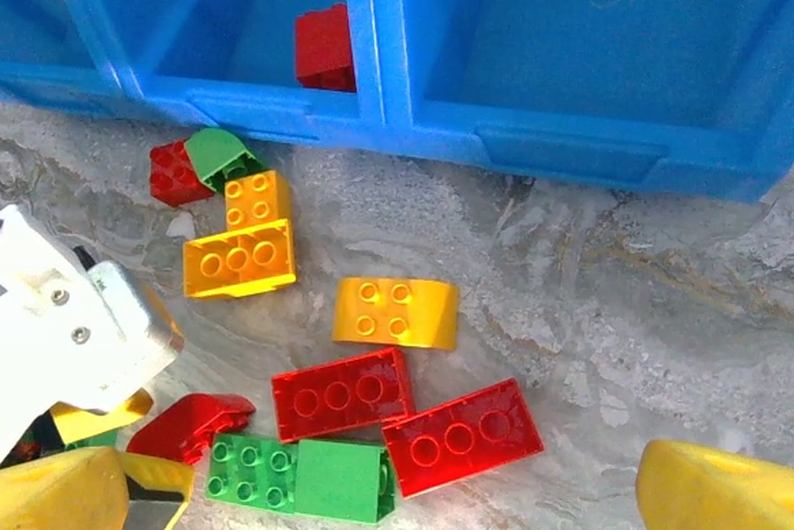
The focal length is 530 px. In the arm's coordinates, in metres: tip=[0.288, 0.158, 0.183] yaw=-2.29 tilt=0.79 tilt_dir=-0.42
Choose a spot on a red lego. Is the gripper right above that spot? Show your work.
Red lego: pixel (475, 432)
Going straight down, the gripper lands at: (481, 447)
Error right in the image ~ -0.002 m
Error up in the image ~ 0.006 m
Image right, in the arm's axes = (cos(yaw), sin(yaw)) = (cos(-2.29), sin(-2.29)) = (-0.659, -0.752)
Image up, in the arm's axes = (-sin(yaw), cos(yaw)) = (0.752, -0.659)
Move = error right * image right + error up * image up = -0.002 * (-0.659, -0.752) + 0.006 * (0.752, -0.659) = (0.006, -0.002) m
Target = tip + move = (0.288, 0.158) + (0.006, -0.002) = (0.294, 0.156) m
Distance to move = sqrt(0.006**2 + (-0.002)**2) = 0.006 m
Lined up (within 0.02 m)? 0.006 < 0.02, so yes
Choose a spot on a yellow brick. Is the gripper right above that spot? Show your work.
Yellow brick: pixel (379, 309)
Going straight down, the gripper lands at: (481, 447)
Error right in the image ~ -0.044 m
Error up in the image ~ 0.064 m
Image right, in the arm's axes = (cos(yaw), sin(yaw)) = (cos(-2.29), sin(-2.29)) = (-0.659, -0.752)
Image up, in the arm's axes = (-sin(yaw), cos(yaw)) = (0.752, -0.659)
Move = error right * image right + error up * image up = -0.044 * (-0.659, -0.752) + 0.064 * (0.752, -0.659) = (0.077, -0.009) m
Target = tip + move = (0.288, 0.158) + (0.077, -0.009) = (0.365, 0.149) m
Distance to move = sqrt(0.077**2 + (-0.009)**2) = 0.078 m
Lined up (within 0.02 m)? 0.078 >= 0.02, so no
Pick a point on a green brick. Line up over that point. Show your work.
Green brick: pixel (345, 482)
Going straight down, the gripper lands at: (481, 447)
Error right in the image ~ -0.058 m
Error up in the image ~ -0.014 m
Image right, in the arm's axes = (cos(yaw), sin(yaw)) = (cos(-2.29), sin(-2.29)) = (-0.659, -0.752)
Image up, in the arm's axes = (-sin(yaw), cos(yaw)) = (0.752, -0.659)
Move = error right * image right + error up * image up = -0.058 * (-0.659, -0.752) + (-0.014) * (0.752, -0.659) = (0.028, 0.053) m
Target = tip + move = (0.288, 0.158) + (0.028, 0.053) = (0.316, 0.211) m
Distance to move = sqrt(0.028**2 + 0.053**2) = 0.060 m
Lined up before moving (within 0.02 m)? 0.060 >= 0.02, so no
